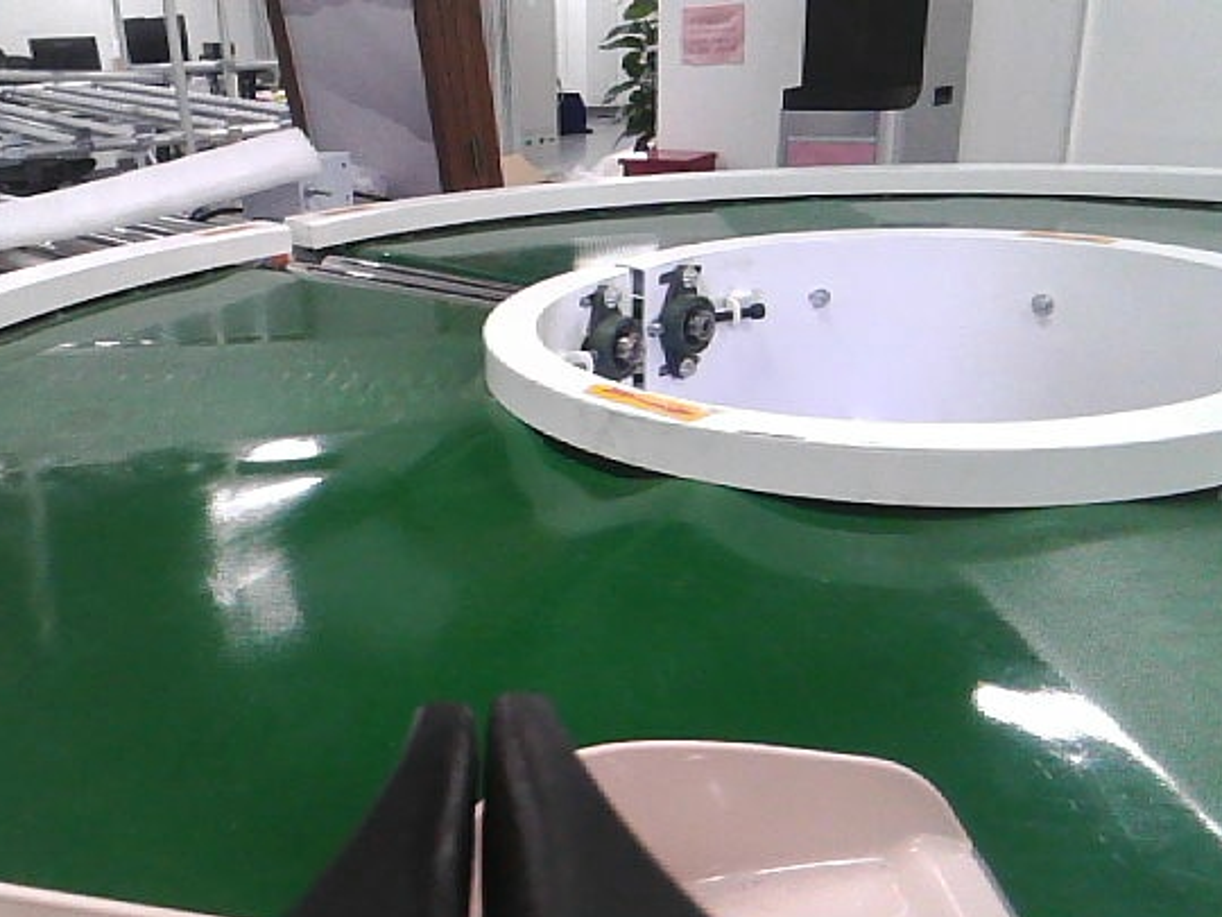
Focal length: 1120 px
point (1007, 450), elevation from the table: 4 cm
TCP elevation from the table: 17 cm
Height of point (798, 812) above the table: 2 cm
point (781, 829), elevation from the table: 2 cm
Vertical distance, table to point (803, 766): 4 cm
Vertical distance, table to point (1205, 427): 4 cm
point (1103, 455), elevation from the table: 3 cm
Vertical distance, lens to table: 24 cm
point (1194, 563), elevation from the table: 0 cm
